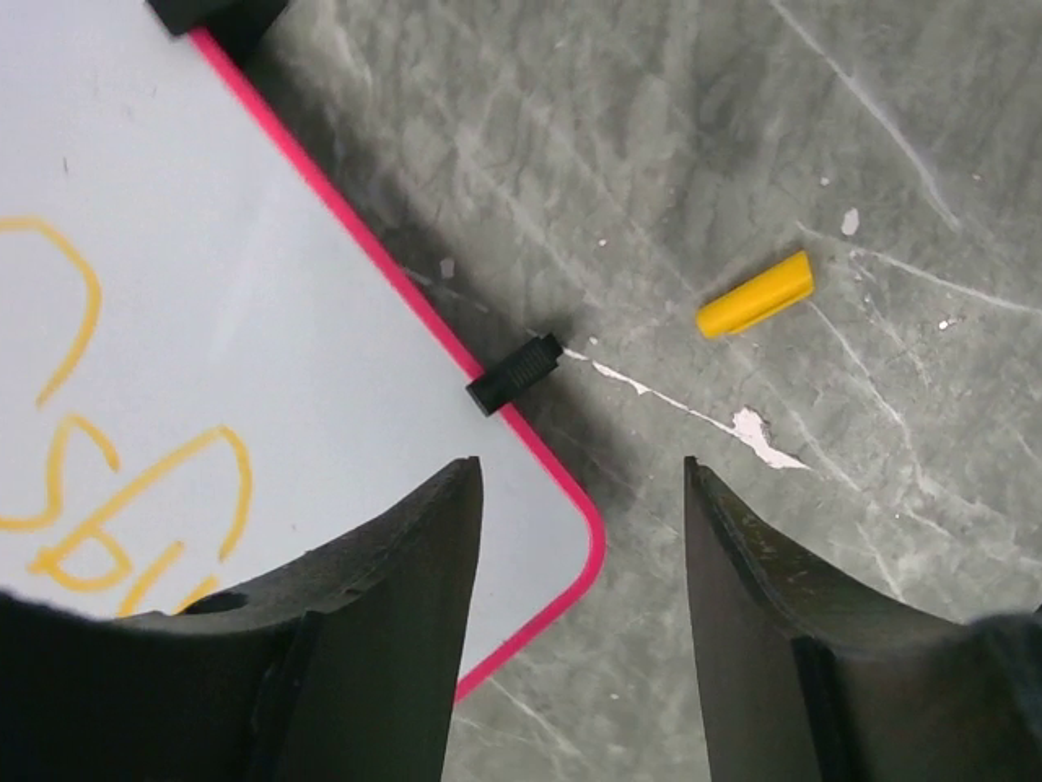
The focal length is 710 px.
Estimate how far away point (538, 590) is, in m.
0.253
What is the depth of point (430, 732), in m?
0.105
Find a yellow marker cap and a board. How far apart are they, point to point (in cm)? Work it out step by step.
Yellow marker cap: at (783, 284), depth ≈ 22.5 cm
Board: at (199, 370), depth ≈ 22.5 cm
Difference across the image ≈ 19.0 cm
Depth difference = 22.5 − 22.5 = 0.0 cm
Straight-line distance = √(difference across the image² + depth difference²) = √(19.0² + 0.0²) = 19.0 cm
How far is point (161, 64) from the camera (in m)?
0.217
